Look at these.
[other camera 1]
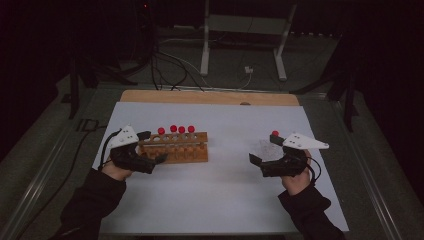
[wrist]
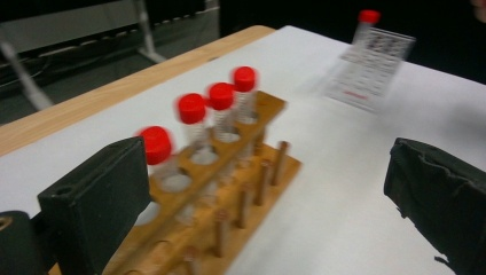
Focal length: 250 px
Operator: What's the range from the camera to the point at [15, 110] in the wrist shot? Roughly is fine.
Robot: The point at [15, 110] in the wrist shot is at a depth of 132 centimetres.
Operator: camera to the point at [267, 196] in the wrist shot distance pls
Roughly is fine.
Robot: From the lens, the point at [267, 196] in the wrist shot is about 25 centimetres away.
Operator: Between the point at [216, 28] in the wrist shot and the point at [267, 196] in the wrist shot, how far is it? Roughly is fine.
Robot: Between the point at [267, 196] in the wrist shot and the point at [216, 28] in the wrist shot, the distance is 234 centimetres.
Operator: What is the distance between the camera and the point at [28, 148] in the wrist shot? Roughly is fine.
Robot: In camera coordinates, the point at [28, 148] in the wrist shot has a depth of 30 centimetres.
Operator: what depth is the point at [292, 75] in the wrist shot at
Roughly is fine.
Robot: The camera's distance to the point at [292, 75] in the wrist shot comes out to 47 centimetres.
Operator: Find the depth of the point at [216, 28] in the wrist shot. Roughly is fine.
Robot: Relative to the camera, the point at [216, 28] in the wrist shot sits at a depth of 230 centimetres.
